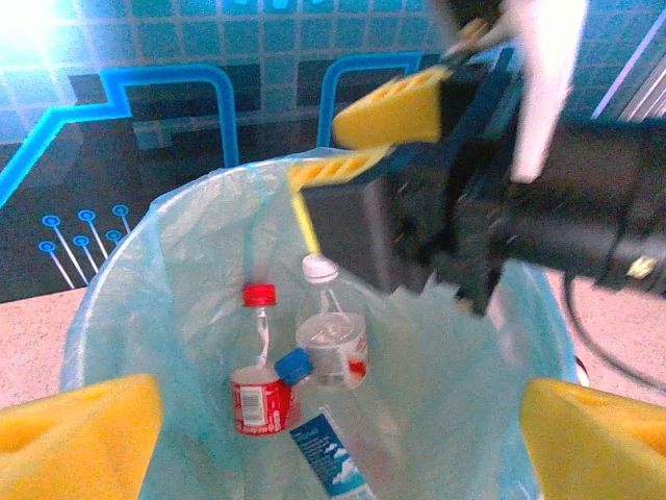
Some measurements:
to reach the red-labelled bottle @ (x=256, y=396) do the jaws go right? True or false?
False
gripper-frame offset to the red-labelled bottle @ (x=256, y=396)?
70 millimeters left / 196 millimeters down / 182 millimeters forward
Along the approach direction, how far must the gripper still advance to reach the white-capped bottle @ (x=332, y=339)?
Around 226 millimeters
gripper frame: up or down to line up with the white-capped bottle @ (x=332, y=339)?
Down
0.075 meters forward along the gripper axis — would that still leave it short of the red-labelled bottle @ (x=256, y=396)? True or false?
True
